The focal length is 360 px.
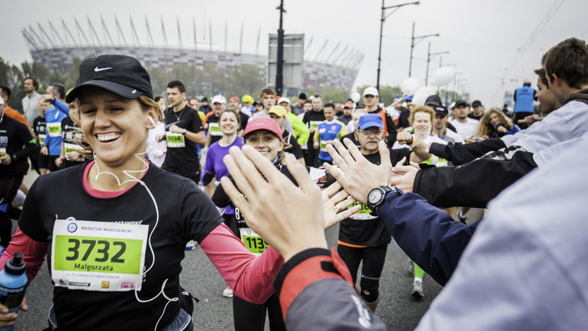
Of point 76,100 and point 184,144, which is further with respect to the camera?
point 184,144

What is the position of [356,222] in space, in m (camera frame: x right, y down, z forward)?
(0.66, 0.59, 3.75)

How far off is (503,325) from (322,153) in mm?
7596

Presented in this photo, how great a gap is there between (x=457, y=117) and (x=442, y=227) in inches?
358

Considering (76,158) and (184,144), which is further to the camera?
(184,144)

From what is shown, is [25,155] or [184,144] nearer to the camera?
[25,155]

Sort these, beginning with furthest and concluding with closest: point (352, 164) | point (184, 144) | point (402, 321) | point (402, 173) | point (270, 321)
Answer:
point (184, 144), point (402, 321), point (270, 321), point (402, 173), point (352, 164)

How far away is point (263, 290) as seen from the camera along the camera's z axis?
1408mm

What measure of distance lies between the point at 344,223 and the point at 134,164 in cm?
248

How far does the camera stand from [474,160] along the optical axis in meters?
2.16

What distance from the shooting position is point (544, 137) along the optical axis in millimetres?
2654

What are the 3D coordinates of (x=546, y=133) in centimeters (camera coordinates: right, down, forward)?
(187, -23, 265)

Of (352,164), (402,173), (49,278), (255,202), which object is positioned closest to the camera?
(255,202)

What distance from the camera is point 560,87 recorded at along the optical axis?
9.35 ft

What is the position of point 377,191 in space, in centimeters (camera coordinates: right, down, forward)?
(34, 10, 146)

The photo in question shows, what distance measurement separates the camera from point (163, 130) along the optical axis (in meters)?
5.98

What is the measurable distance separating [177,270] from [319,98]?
8.37m

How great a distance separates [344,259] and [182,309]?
2.22m

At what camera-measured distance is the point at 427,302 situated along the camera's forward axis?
4277 millimetres

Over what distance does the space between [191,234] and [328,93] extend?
7577 centimetres

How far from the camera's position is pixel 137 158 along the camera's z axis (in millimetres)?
1845

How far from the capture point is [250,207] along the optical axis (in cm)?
83

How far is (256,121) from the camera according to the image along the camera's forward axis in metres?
3.62
